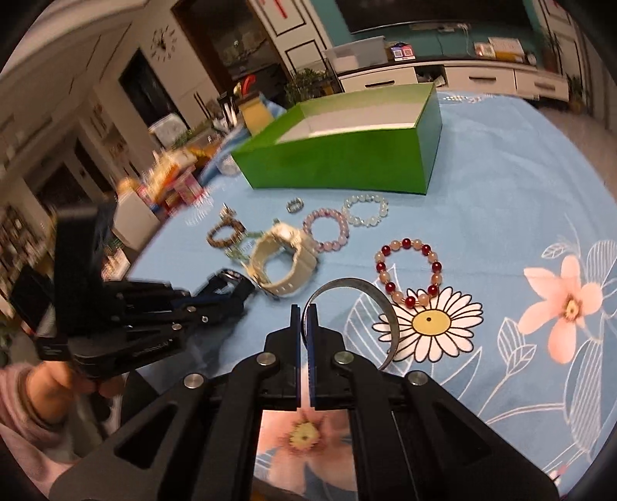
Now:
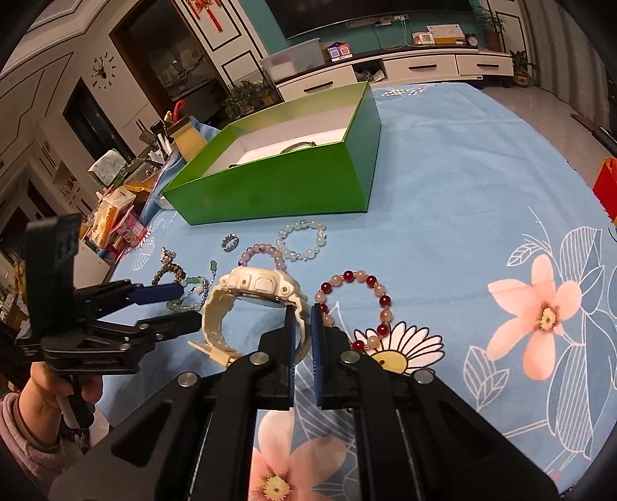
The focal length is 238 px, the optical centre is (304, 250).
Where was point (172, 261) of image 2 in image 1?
[232, 217]
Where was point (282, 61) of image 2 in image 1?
[345, 54]
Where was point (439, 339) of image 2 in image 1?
[479, 306]
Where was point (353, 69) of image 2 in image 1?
[414, 71]
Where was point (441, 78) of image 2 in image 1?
[499, 91]
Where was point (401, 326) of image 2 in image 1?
[448, 290]
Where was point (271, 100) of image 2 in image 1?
[332, 90]
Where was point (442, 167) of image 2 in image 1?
[493, 168]
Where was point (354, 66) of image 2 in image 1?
[416, 68]
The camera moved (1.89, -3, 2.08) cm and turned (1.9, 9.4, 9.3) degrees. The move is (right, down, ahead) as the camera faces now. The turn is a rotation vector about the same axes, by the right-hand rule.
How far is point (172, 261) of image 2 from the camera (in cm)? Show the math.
Same point in image 1: (232, 217)
Lens distortion: too large to triangulate
Estimated depth ≈ 30.0 cm
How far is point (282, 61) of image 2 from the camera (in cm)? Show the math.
Same point in image 1: (345, 54)
Lens distortion: too large to triangulate
Estimated depth ≈ 136.4 cm
